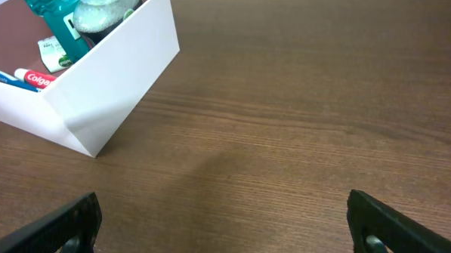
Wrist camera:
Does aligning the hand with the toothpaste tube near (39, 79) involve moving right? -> nope
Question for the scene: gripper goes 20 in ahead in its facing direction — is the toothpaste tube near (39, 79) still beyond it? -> nope
